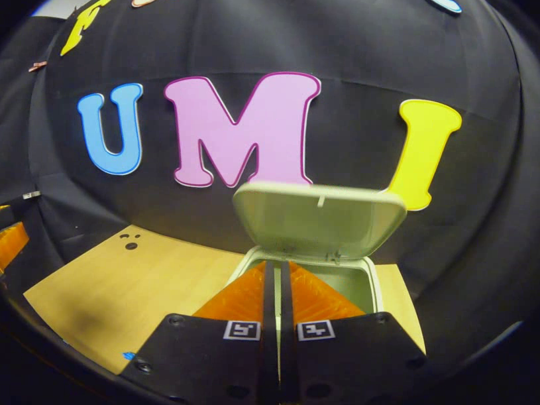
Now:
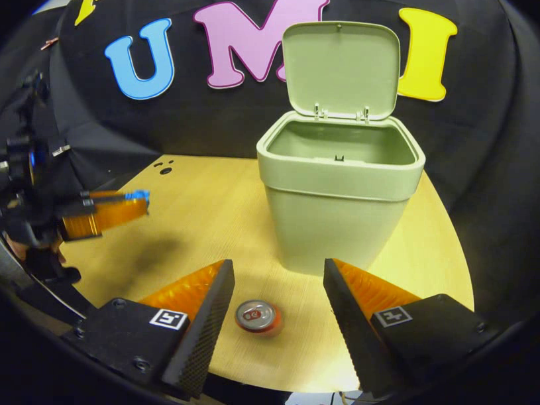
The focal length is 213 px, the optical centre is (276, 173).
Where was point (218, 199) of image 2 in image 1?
[180, 295]
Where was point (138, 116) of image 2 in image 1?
[106, 183]
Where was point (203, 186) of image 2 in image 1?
[166, 276]
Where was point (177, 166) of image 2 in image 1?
[143, 242]
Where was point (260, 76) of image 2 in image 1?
[230, 181]
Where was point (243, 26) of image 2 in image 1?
[216, 115]
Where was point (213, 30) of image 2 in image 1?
[183, 115]
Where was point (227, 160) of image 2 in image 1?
[193, 246]
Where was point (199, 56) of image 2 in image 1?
[169, 140]
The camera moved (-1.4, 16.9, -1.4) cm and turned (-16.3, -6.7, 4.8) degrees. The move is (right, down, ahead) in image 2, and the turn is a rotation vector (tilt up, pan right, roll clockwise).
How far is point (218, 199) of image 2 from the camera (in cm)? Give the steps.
Same point in image 1: (180, 295)
Lens distortion: too large to triangulate
Depth: about 58.4 cm
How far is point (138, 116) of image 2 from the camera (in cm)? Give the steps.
Same point in image 1: (106, 183)
Lens distortion: too large to triangulate
Depth: about 67.4 cm
